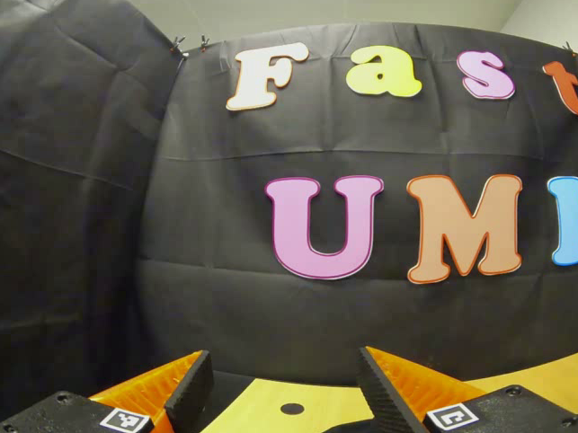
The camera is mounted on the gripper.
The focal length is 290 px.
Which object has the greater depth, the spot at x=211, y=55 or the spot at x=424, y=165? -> The spot at x=211, y=55 is the more distant one.
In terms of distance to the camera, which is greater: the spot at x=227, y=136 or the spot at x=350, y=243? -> The spot at x=227, y=136 is farther.
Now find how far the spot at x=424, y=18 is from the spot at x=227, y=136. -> Roughly 202.0 centimetres in a straight line.
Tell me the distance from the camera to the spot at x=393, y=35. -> Close to 74.0 centimetres.
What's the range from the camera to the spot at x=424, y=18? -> Around 149.3 centimetres.
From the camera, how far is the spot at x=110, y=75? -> Maybe 60.9 centimetres.
